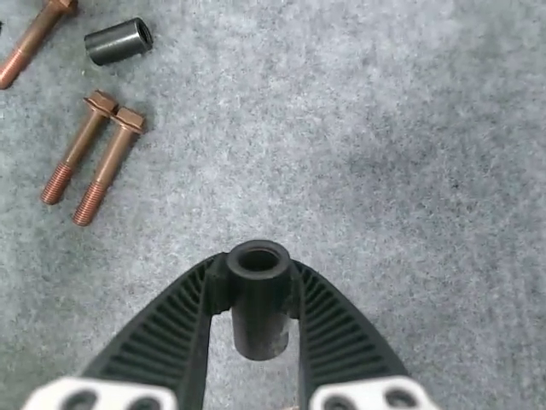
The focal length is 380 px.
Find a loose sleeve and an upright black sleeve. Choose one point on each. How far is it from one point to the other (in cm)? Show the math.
Loose sleeve: pixel (118, 41), depth: about 21.8 cm
Upright black sleeve: pixel (258, 301), depth: about 11.6 cm
Offset in the image plane: about 14.8 cm
Depth offset = 21.8 - 11.6 = 10.2 cm
Straight-line distance = sqrt(offset in the image plane^2 + depth offset^2) = sqrt(14.8^2 + 10.2^2) = 18.0 cm
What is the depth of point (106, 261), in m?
0.231
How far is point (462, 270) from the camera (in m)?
0.199
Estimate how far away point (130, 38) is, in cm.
21.7
